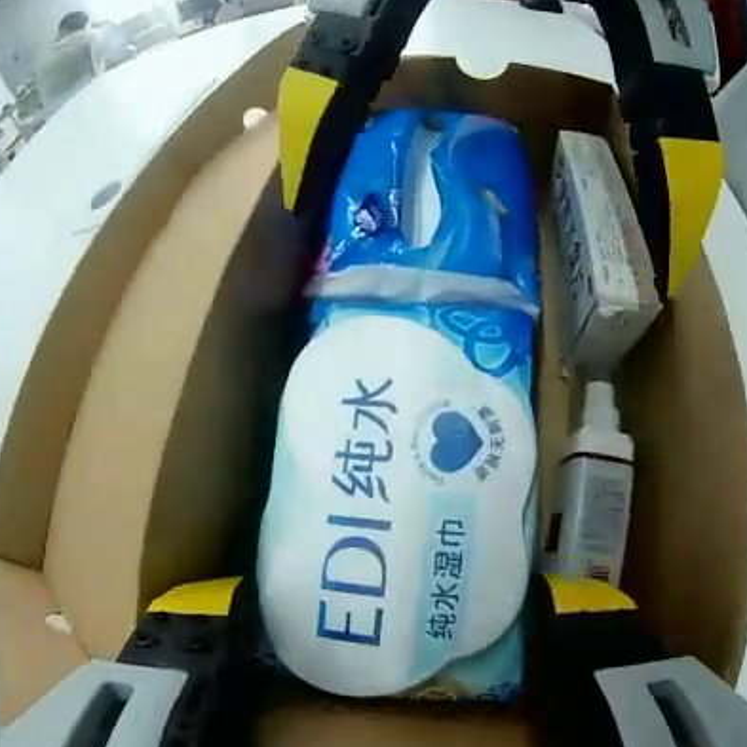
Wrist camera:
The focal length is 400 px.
Range to the white-and-blue wet wipes pack at (402,481), in cm? -> 10.5
For a 5 cm opening, is the darker blue wipes pack at (443,204) narrow enough? -> No
Calculate the distance from the small white bottle at (588,489) to the white-and-blue wet wipes pack at (402,481). I need it in cm. -> 7.6
Who is nearer to the camera, the open cardboard shoe box or the darker blue wipes pack at (443,204)? -> open cardboard shoe box
what is distance of the small white carton to the camera
I need it in cm. -> 13.0
